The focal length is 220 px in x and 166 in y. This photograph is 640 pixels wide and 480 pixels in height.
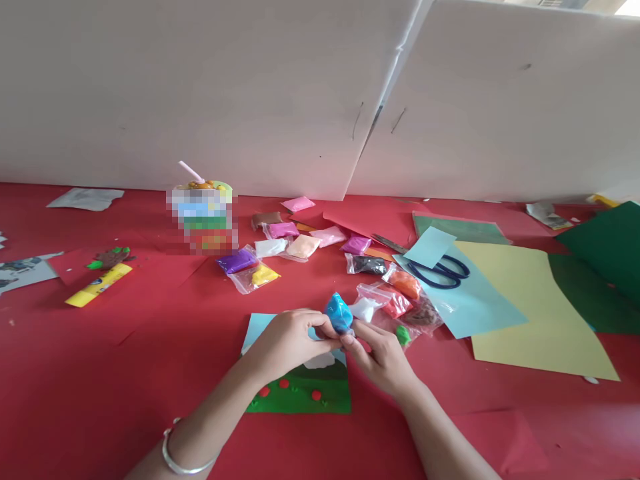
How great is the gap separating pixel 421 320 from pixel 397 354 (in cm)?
11.7

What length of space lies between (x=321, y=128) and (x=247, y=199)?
25.9 cm

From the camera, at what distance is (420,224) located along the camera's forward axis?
0.525m

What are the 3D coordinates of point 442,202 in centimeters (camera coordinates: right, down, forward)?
(33.7, -13.9, 62.5)

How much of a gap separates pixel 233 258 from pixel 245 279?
0.192ft

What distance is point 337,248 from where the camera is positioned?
1.482ft

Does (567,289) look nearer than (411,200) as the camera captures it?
Yes

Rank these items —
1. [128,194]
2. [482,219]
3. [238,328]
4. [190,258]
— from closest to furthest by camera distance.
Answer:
[238,328]
[190,258]
[128,194]
[482,219]

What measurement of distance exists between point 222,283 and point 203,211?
0.227 meters

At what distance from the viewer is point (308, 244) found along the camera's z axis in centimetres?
43.0

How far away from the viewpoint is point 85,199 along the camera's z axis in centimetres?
46.5

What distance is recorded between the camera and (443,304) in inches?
14.57

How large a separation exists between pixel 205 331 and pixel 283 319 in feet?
0.518

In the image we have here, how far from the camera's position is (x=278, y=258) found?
0.423 metres

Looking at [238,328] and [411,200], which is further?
[411,200]

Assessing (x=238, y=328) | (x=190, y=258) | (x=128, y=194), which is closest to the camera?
(x=238, y=328)

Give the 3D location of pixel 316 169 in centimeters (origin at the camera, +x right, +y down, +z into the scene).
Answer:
(-0.9, -20.7, 48.0)

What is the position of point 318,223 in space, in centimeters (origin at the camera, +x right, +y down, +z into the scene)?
(-0.7, -5.0, 49.7)

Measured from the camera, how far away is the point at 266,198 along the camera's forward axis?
53.4cm

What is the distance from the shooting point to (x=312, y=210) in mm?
529

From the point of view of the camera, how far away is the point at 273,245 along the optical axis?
42.5 centimetres

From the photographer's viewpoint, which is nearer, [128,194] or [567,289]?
[567,289]

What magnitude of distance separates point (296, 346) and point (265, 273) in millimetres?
186
